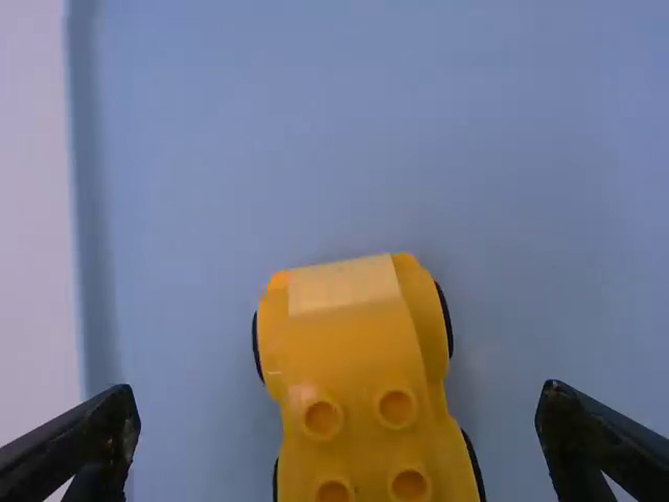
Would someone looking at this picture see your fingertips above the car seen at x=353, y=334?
no
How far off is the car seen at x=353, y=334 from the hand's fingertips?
about 1.9 cm
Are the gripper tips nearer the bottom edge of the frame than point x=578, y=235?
yes
